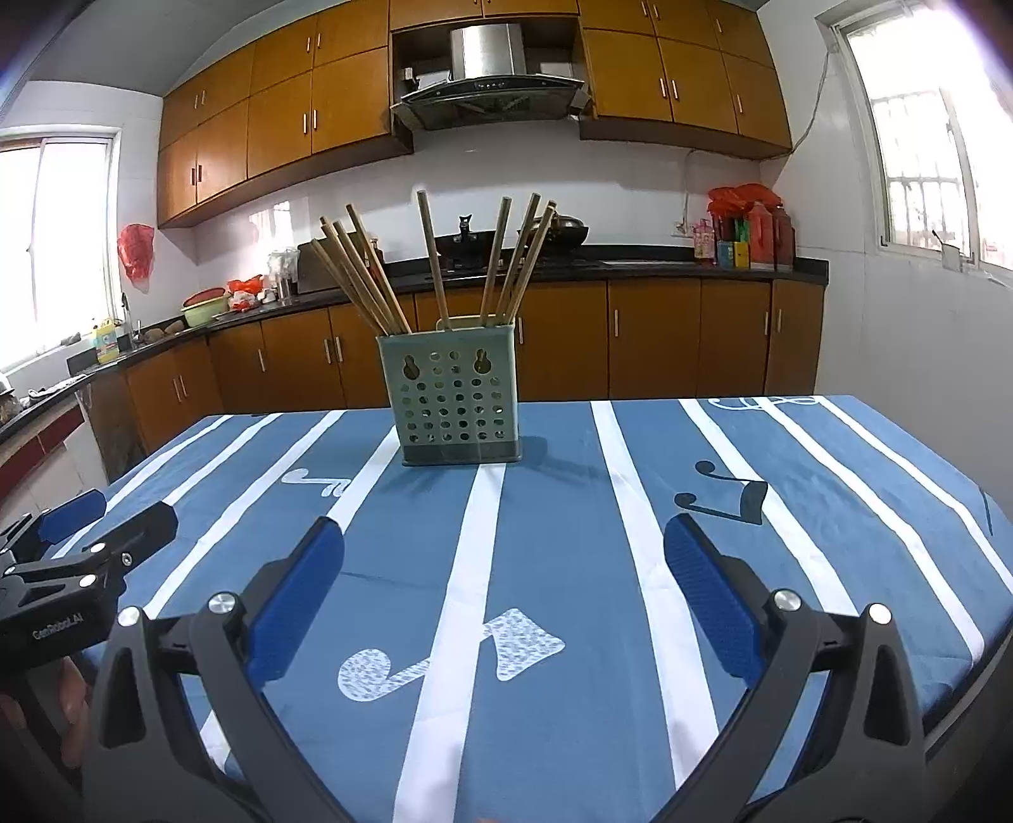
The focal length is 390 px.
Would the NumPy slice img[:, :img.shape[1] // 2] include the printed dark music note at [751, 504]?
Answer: No
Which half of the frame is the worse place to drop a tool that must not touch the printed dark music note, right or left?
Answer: Right
